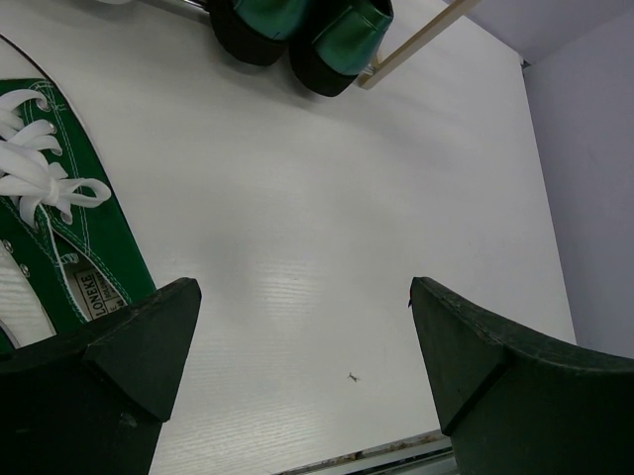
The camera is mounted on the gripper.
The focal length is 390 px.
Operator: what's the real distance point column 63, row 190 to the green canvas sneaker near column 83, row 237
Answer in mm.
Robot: 35 millimetres.
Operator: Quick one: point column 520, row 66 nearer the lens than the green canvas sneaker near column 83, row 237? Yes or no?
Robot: No.
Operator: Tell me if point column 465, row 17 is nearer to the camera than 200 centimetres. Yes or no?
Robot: Yes.
